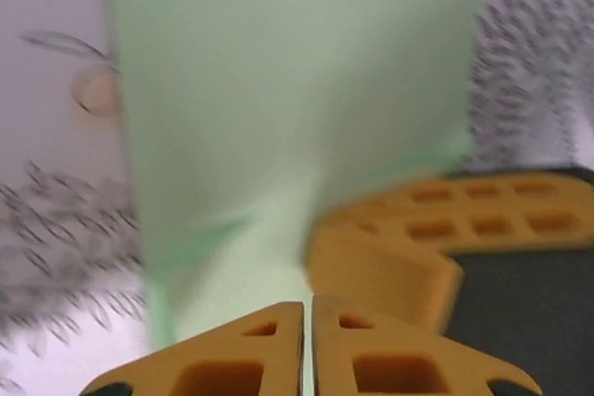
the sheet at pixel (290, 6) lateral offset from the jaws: left: 4 mm
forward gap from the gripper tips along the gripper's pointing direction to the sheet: 37 mm
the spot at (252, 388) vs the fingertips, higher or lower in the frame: lower
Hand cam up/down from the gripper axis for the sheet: up
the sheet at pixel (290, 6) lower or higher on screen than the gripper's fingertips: higher
